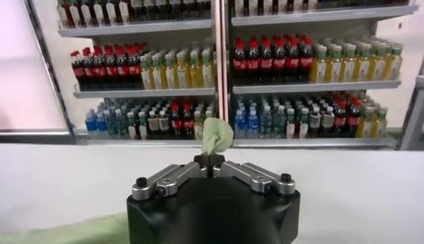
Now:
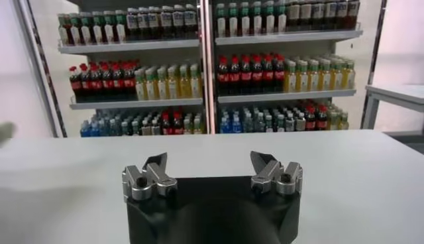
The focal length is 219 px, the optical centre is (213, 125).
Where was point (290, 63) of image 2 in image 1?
[320, 48]
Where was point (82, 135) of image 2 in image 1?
[87, 126]
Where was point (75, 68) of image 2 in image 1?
[78, 53]
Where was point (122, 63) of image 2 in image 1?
[128, 48]
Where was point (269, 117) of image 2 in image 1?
[292, 111]
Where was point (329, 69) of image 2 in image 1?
[368, 55]
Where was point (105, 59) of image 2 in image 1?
[110, 42]
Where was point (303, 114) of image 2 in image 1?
[331, 108]
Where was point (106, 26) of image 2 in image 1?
[108, 4]
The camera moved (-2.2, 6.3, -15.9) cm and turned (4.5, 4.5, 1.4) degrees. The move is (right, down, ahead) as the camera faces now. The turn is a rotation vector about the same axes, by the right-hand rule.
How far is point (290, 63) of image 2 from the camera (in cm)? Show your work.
Same point in image 1: (320, 48)
Lens distortion: small
Without the rotation = (320, 48) rotated by (-4.5, -4.5, -1.4) degrees = (296, 67)
Parallax in x = 296 − 290 = 6 px, too small to triangulate
Estimated depth ≈ 138.8 cm
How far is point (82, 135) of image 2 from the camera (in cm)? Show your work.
Same point in image 1: (87, 126)
Lens distortion: small
Without the rotation = (87, 126) rotated by (-4.5, -4.5, -1.4) degrees = (63, 147)
Parallax in x = 63 − 82 = -19 px
Pixels from centre = 63 − 213 = -150 px
Depth = (focal length × move right − pixels from centre × move ahead) ÷ parallax = (219 × (-2.2) − (-150) × (-15.9)) ÷ (-19) = (-481.8 − 2385) ÷ (-19) = -2866.8 ÷ (-19) = 150.9 cm
